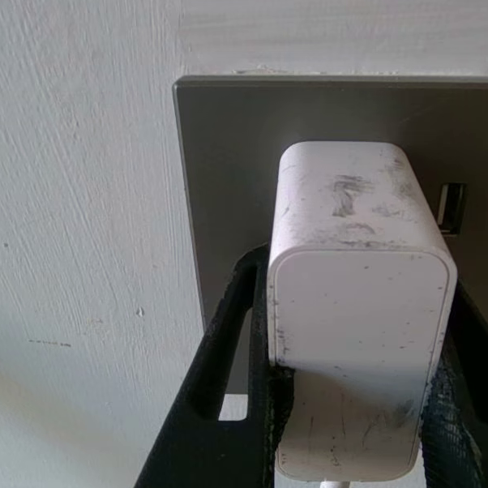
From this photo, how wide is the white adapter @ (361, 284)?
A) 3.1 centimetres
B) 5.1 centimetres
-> A
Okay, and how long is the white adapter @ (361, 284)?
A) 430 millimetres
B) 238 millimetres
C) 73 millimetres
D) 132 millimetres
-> C
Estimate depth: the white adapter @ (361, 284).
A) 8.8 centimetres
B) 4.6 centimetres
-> A
